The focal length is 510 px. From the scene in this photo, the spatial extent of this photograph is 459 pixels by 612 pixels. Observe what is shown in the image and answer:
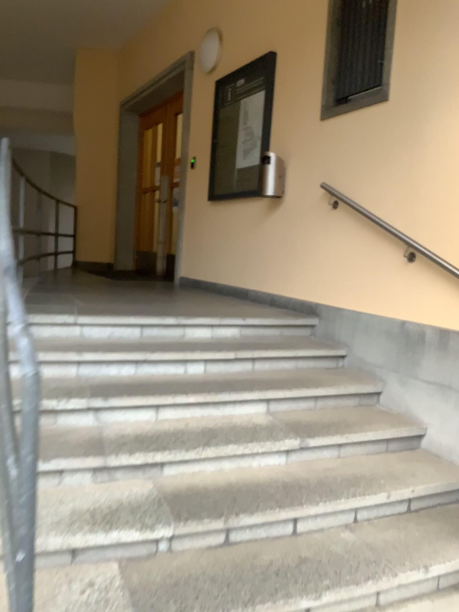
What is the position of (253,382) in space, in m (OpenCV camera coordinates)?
(0.14, 0.47, 2.89)

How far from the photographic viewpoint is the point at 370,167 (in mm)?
3129

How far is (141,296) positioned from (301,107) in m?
1.84

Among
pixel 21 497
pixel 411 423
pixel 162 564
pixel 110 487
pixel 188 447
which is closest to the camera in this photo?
pixel 21 497

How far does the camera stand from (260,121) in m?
4.25

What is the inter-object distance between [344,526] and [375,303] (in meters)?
1.36

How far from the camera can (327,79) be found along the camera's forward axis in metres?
3.51

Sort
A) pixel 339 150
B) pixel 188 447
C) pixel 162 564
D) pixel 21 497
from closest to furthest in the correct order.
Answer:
pixel 21 497 → pixel 162 564 → pixel 188 447 → pixel 339 150

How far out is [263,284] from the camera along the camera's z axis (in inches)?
164

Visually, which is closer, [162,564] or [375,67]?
[162,564]

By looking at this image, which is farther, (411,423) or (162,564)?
(411,423)

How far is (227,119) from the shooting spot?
15.3 feet

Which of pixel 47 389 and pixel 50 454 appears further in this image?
pixel 47 389

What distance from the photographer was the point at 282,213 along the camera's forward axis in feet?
13.0

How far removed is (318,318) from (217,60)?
2.86 meters

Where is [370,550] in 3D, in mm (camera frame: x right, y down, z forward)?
(567, 1000, 2047)

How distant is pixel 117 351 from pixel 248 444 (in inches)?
37.5

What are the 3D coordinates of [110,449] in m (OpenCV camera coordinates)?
(-0.51, 0.64, 2.20)

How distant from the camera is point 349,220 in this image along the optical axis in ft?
10.8

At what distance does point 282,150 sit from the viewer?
3924mm

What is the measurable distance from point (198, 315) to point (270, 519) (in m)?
1.54

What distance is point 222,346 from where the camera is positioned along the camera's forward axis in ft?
10.3

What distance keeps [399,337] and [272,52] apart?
257 cm
